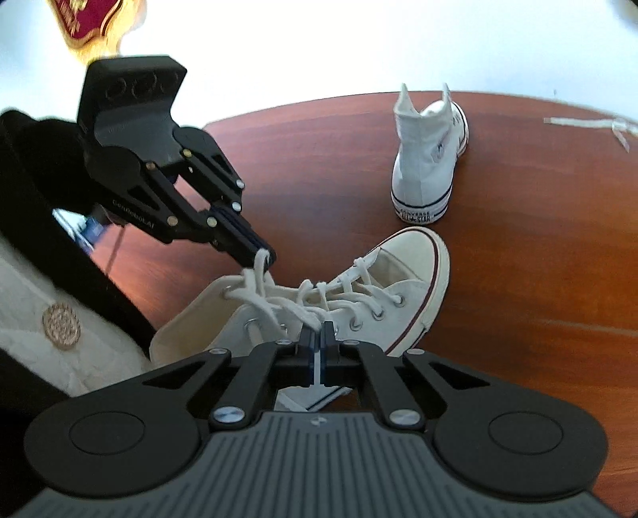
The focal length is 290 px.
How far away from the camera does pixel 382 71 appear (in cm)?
53.5

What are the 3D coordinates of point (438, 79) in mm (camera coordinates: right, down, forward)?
(255, -373, 498)

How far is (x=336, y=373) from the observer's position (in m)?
0.093

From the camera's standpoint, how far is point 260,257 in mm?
188

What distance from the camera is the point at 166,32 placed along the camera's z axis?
0.569 m

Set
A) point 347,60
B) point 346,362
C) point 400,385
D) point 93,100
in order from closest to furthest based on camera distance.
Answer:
point 400,385 < point 346,362 < point 93,100 < point 347,60

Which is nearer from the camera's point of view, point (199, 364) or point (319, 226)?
point (199, 364)

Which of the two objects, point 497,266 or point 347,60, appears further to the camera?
point 347,60

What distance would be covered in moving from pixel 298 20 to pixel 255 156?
0.327m

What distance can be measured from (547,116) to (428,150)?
357 millimetres

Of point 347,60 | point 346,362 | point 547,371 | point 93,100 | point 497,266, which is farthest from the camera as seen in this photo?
point 347,60

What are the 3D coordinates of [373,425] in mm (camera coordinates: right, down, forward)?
(11, 34, 52)

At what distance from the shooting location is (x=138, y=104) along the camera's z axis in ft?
0.564

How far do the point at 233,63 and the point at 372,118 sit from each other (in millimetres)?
420

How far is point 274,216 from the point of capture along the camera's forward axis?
0.419 metres

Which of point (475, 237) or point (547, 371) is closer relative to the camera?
point (547, 371)

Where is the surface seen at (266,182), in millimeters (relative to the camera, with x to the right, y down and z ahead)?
(-85, -127, 484)

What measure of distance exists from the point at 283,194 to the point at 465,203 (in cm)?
26.3

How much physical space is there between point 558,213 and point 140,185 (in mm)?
410

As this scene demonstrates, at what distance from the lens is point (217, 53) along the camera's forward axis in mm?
612

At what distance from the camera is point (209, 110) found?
804 millimetres

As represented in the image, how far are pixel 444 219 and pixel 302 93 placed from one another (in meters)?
0.534

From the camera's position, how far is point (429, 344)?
9.38 inches
